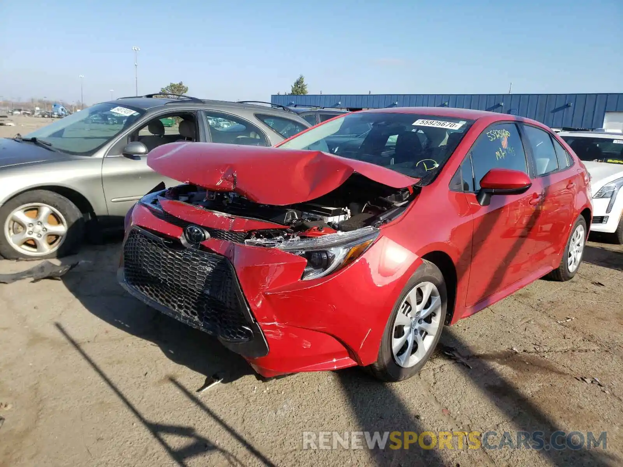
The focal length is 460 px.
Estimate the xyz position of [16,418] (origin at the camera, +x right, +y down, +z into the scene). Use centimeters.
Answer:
(-149, 93, 231)

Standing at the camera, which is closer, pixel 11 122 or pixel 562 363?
pixel 562 363

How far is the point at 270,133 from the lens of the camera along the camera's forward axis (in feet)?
18.6

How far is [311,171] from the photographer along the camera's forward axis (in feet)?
8.57

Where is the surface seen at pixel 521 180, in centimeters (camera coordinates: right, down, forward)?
(138, -35, 302)

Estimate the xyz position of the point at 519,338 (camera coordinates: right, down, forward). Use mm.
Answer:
(1600, 811, 3535)

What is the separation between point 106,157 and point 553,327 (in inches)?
175

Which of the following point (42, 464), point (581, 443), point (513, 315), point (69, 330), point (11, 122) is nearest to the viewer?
point (42, 464)

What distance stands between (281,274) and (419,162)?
149 cm

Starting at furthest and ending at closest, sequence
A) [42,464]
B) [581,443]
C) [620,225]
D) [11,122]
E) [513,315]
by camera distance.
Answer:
[11,122] → [620,225] → [513,315] → [581,443] → [42,464]

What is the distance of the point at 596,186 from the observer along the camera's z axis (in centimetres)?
641

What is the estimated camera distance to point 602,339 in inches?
142

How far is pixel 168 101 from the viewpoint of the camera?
17.7 ft

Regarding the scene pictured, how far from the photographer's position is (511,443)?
239 centimetres

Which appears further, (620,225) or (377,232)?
(620,225)

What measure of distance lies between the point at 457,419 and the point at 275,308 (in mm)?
1216

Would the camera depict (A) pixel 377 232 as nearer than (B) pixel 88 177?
Yes

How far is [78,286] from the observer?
3918 mm

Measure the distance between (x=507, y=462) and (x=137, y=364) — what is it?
7.08ft

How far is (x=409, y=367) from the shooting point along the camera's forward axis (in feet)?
9.26

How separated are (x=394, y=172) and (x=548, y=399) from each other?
1.67 meters

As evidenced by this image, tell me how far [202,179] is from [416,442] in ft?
6.13

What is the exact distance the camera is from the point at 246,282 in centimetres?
231
